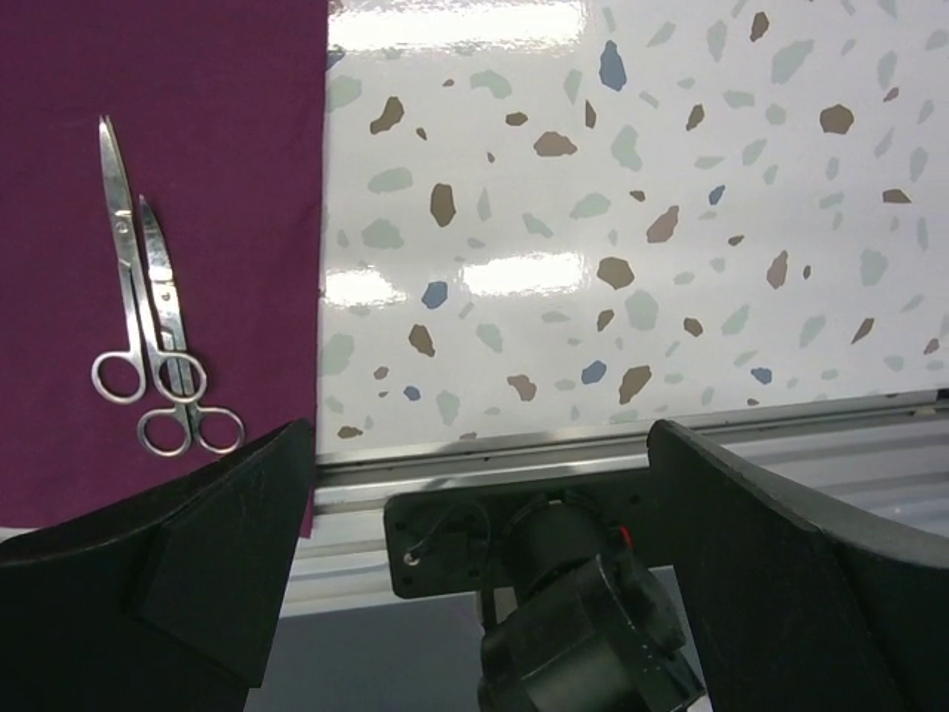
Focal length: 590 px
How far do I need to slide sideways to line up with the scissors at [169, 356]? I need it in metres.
Around 0.158 metres left.

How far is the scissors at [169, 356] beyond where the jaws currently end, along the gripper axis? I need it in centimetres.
About 10.8 centimetres along the axis.

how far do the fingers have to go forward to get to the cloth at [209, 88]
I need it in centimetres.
Estimated 17.5 centimetres.

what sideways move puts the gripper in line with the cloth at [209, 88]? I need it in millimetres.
Around 121 millimetres left.

